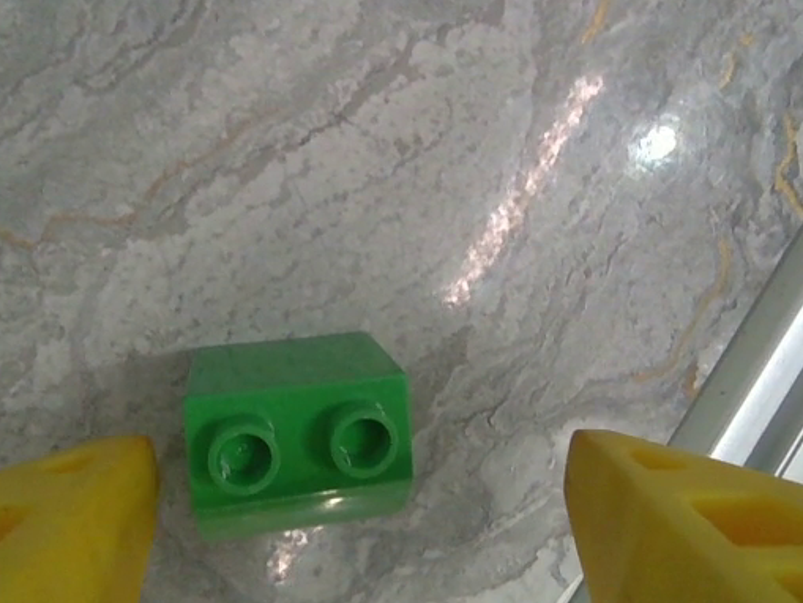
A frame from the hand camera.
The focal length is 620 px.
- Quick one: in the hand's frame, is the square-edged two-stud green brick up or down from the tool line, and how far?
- up 10 mm
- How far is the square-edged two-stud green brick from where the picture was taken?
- 85 mm
